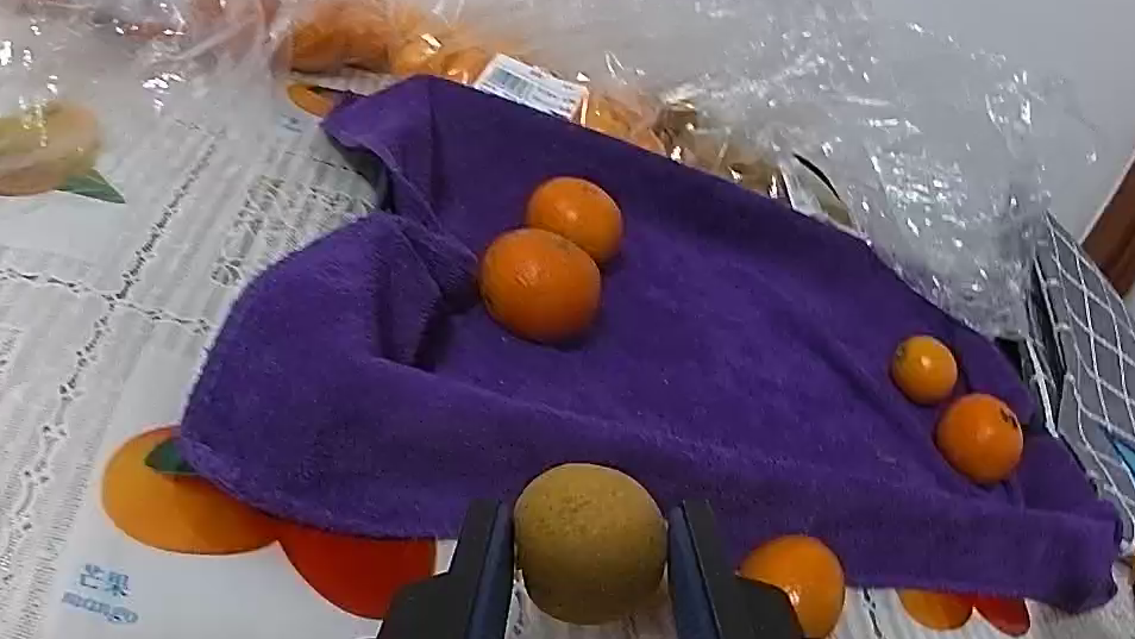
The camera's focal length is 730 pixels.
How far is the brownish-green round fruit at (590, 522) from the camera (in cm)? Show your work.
True size ≈ 2.7 cm
Opposite edges: (590, 464), (590, 625)
Size in pixels = 625 − 464 = 161 px
Depth = focal length × true size / size in pixels = 730 × 2.7 / 161 = 12.2 cm
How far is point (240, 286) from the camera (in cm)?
21.3
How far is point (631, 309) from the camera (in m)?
0.29
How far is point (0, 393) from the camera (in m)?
0.14
